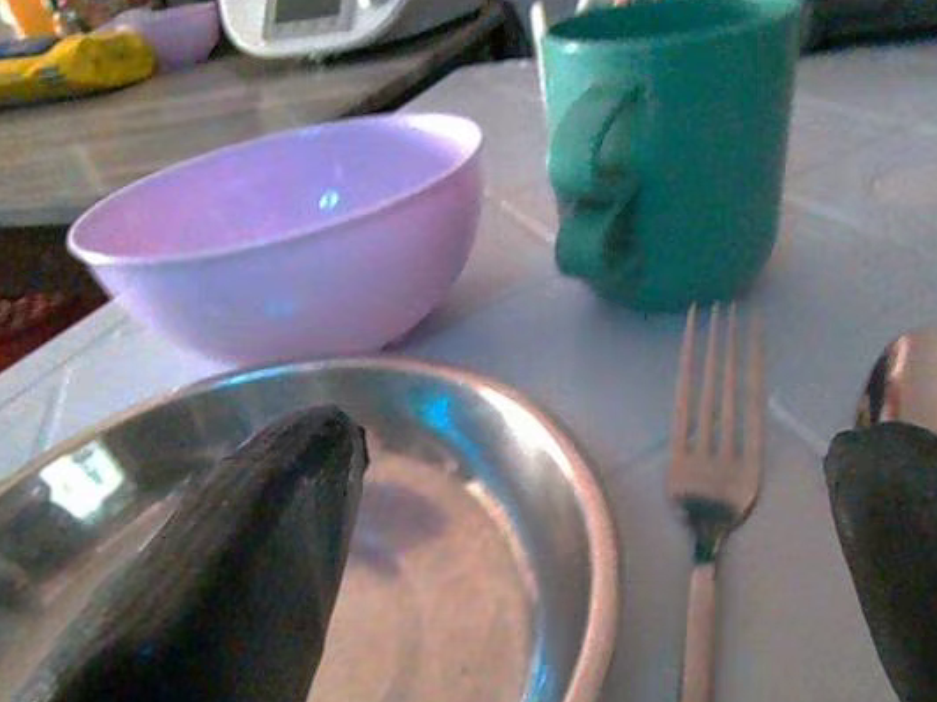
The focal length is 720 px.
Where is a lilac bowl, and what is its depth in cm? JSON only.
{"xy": [309, 243], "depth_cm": 18.9}
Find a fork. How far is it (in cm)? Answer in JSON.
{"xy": [715, 451], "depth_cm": 18.1}
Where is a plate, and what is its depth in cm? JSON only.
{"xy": [472, 632], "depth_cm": 14.7}
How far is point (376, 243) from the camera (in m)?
0.197
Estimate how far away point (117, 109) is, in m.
0.777
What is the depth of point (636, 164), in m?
0.200
